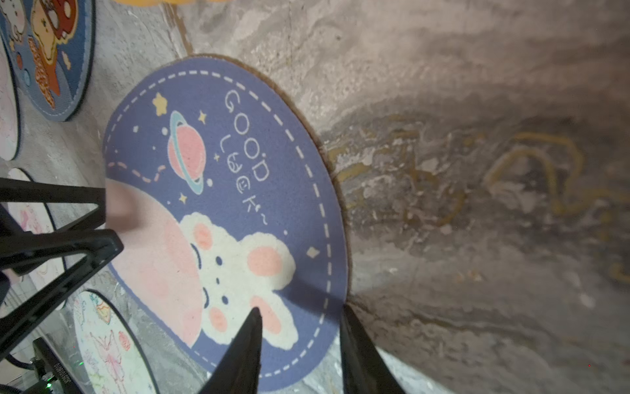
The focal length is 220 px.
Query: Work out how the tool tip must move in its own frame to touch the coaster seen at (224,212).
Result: Left: 1.7 inches, up: 1.0 inches and forward: 1.6 inches.
